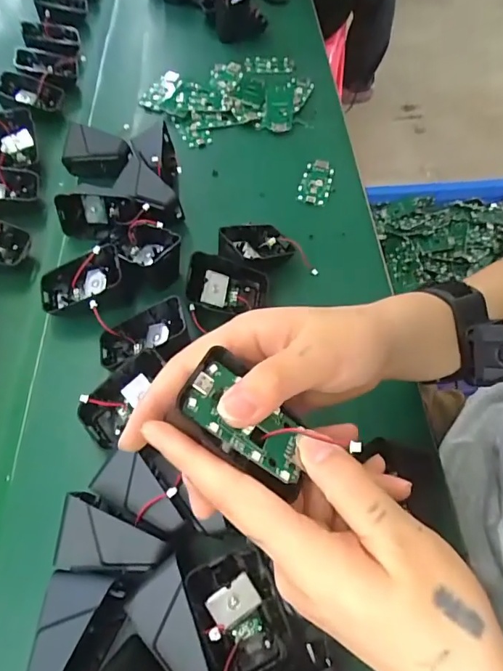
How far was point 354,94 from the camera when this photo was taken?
5.798 ft

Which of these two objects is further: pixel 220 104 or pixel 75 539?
pixel 220 104

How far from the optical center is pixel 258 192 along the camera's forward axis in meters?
0.477

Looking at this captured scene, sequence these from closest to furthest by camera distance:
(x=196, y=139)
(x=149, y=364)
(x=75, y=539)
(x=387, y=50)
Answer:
(x=75, y=539) < (x=149, y=364) < (x=196, y=139) < (x=387, y=50)

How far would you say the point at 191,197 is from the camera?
1.605 feet

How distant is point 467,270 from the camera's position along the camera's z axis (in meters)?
0.783

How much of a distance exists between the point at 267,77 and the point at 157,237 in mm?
325

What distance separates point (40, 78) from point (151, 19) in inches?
9.12

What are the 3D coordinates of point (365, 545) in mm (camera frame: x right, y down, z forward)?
(45, 83, 185)

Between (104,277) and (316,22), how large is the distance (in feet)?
1.891

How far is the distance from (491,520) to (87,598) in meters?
0.288

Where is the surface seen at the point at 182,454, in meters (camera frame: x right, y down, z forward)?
(-0.028, 0.049, 0.188)

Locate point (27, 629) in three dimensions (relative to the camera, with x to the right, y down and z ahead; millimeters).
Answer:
(-138, 181, 283)

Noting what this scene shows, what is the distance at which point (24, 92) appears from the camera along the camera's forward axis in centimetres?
52.3

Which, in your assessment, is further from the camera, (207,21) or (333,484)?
(207,21)

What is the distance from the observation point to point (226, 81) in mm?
560

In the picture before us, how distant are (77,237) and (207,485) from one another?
1.050 feet

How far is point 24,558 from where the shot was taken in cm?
30.1

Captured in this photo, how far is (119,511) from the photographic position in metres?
0.273

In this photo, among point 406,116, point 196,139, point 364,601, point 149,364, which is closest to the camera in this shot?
point 364,601

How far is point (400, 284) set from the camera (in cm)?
77.9

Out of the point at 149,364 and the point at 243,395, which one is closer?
the point at 243,395

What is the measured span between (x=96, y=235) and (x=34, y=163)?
11.5 centimetres
